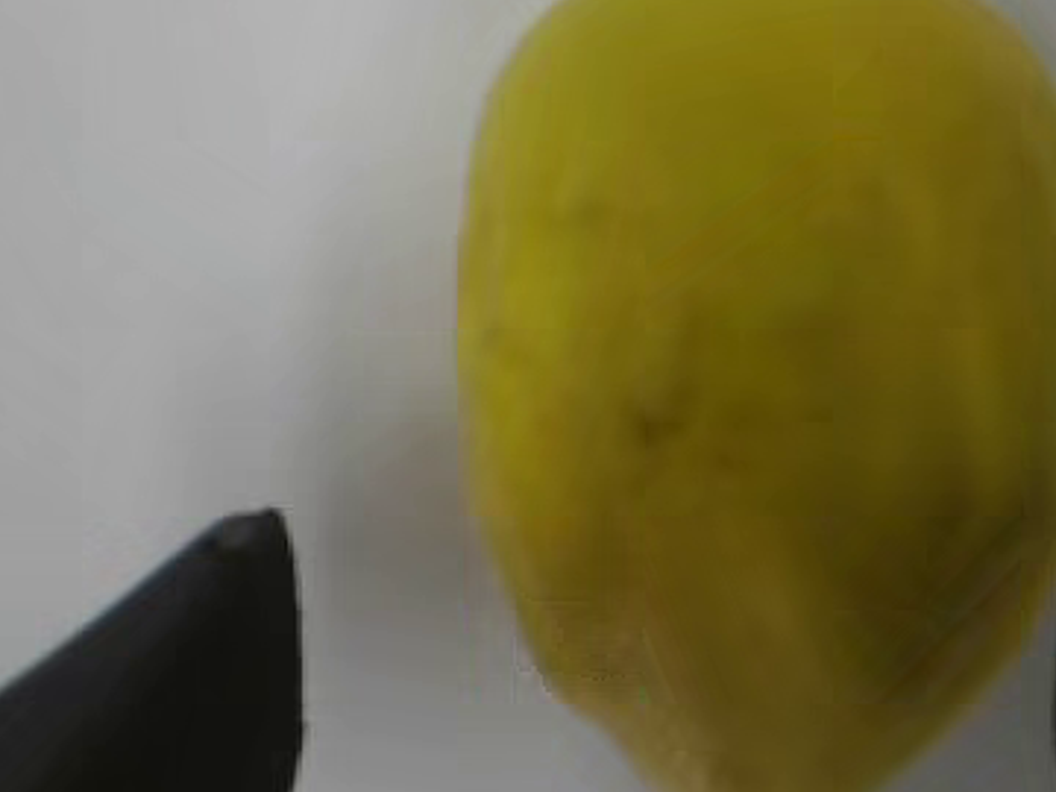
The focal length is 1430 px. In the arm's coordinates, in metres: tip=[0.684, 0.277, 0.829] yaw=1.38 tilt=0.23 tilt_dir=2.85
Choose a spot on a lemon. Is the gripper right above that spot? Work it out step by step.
Lemon: at (770, 368)
Spot straight below the gripper: (680, 630)
Offset right in the picture ≈ 0.005 m
Offset up in the picture ≈ 0.025 m
Picture right, in the arm's axes = (cos(yaw), sin(yaw)) = (cos(1.38), sin(1.38)) = (0.190, 0.982)
Picture up, in the arm's axes = (-sin(yaw), cos(yaw)) = (-0.982, 0.190)
Move = offset right × picture right + offset up × picture up = 0.005 × (0.190, 0.982) + 0.025 × (-0.982, 0.190) = (-0.024, 0.010) m
New position = tip + move = (0.684, 0.277) + (-0.024, 0.010) = (0.660, 0.287) m
Length of the move = √((-0.024)² + 0.010²) = 0.026 m
Lined up (within 0.02 m)? 0.026 ≥ 0.02, so no
